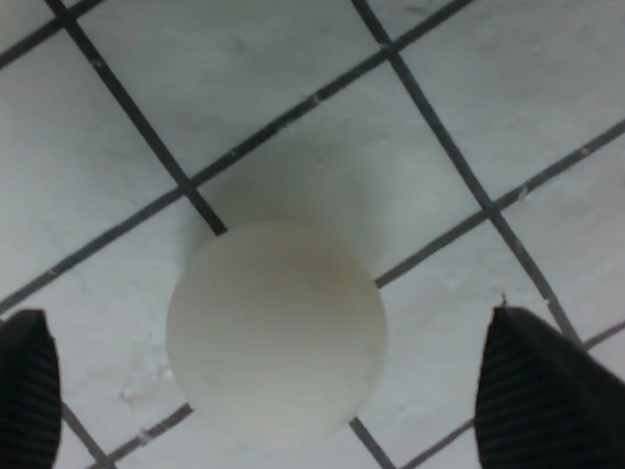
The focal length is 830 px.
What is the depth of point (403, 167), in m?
0.163
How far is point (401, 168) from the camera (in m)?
0.163
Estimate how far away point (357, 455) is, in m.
0.176
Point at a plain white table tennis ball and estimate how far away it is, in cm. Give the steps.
Pixel: (276, 311)
Endpoints: (182, 279), (372, 388)
Size in the image = sqrt((372 - 182)**2 + (388 - 279)**2) = 219 px
Physical size ~ 3.7 cm
Depth = focal length * physical size / size in the image = 830 * 3.7 / 219 = 14.0 cm
